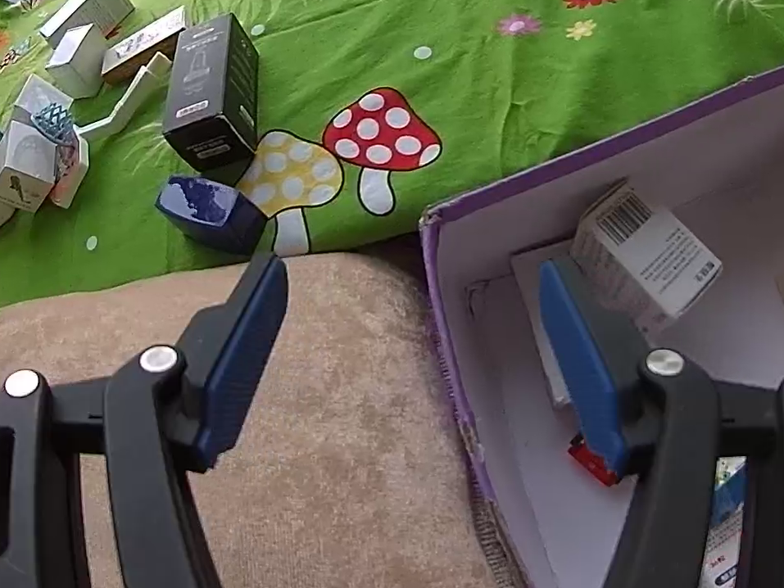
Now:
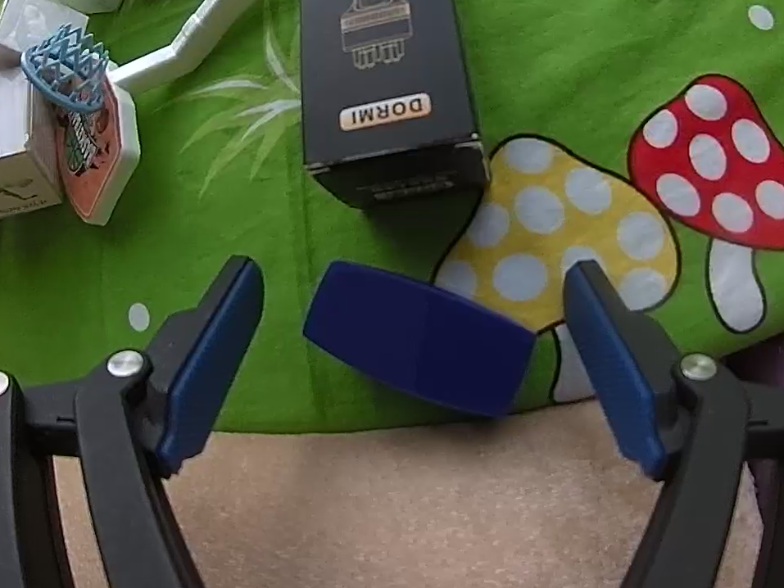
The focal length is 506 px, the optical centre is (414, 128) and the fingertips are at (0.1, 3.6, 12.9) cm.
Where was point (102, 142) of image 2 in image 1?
[70, 162]
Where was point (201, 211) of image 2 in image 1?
[129, 185]
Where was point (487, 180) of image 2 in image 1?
[254, 151]
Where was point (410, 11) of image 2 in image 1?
[209, 70]
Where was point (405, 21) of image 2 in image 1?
[206, 75]
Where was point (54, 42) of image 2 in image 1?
[47, 111]
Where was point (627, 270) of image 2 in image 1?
[314, 186]
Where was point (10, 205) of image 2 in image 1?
[21, 204]
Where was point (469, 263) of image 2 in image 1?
[242, 189]
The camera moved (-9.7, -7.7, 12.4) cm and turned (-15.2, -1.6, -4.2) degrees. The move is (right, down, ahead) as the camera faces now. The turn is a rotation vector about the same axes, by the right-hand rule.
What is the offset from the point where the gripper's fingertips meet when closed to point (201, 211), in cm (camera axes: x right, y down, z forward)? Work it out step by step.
Match in image 1: (129, 185)
Lens distortion: significant, but it mostly cancels in the depth
Corrected for the turn = (129, 185) rotated by (15.2, 1.6, 4.2) degrees = (146, 30)
Parallax in y = 30 - 211 = -181 px
Pixels from centre = 30 - 128 = -98 px
Depth = (focal length * move down - pixels from centre * move ahead) / parallax = (506 * (-7.7) - (-98) * 12.4) / (-181) = (-3896.2 - (-1215.2)) / (-181) = -2681 / (-181) = 14.8 cm
Right of the camera: about -6.7 cm
Down from the camera: about 2.6 cm
Offset = (right, down, depth) - fingertips = (-6.7, 2.6, 14.8) - (0.1, 3.6, 12.9) = (-6.8, -1.0, 1.9) cm
Between the fingers? no
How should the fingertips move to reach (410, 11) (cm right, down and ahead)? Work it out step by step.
Match in image 1: (209, 70)
Lens distortion: too large to triangulate
Estimated depth: about 11.5 cm
Right of the camera = (x - centre x) * depth / focal length = (410 - 414) * 11.5 / 506 = -0.1 cm
Down from the camera = (y - centre y) * depth / focal length = (11 - 128) * 11.5 / 506 = -2.7 cm
Offset = (right, down, depth) - fingertips = (-0.1, -2.7, 11.5) - (0.1, 3.6, 12.9) = (-0.2, -6.3, -1.4) cm
Between the fingers? no
